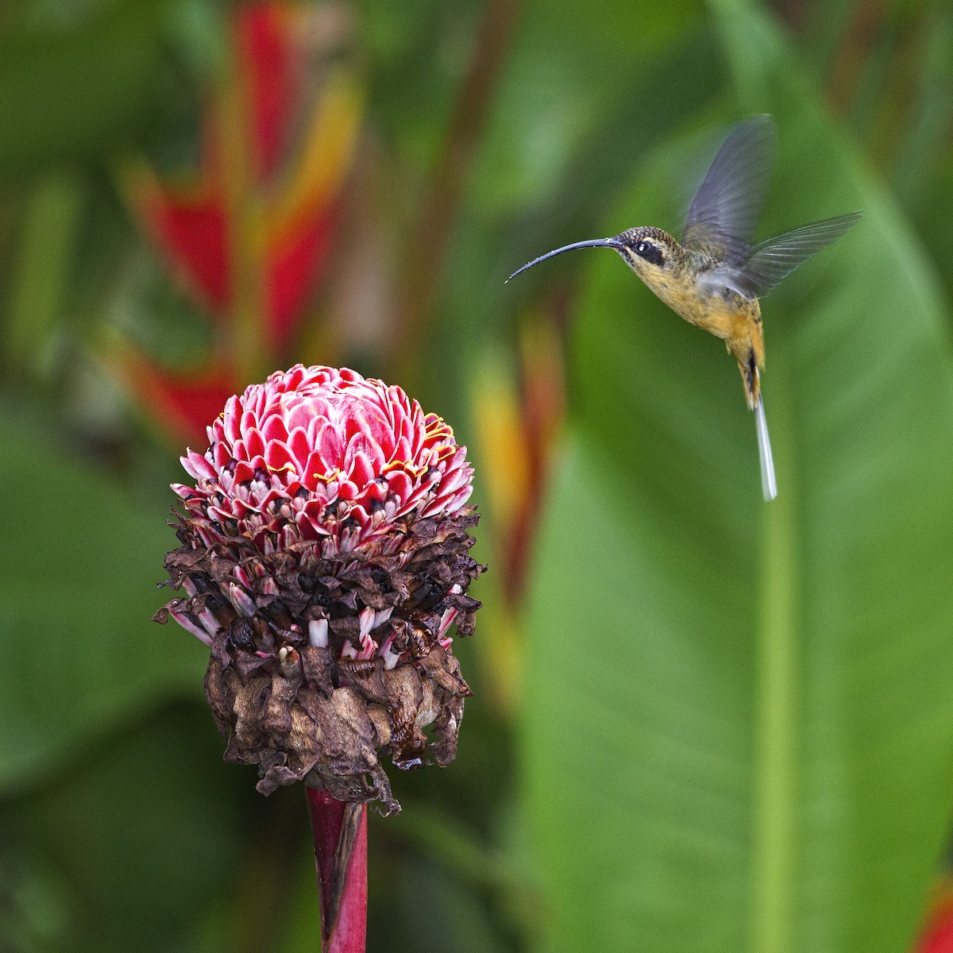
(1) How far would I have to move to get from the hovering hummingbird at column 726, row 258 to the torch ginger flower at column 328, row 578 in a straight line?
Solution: 22.0 centimetres
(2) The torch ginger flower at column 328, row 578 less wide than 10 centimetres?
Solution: yes
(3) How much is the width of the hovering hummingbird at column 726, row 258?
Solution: 11.2 centimetres
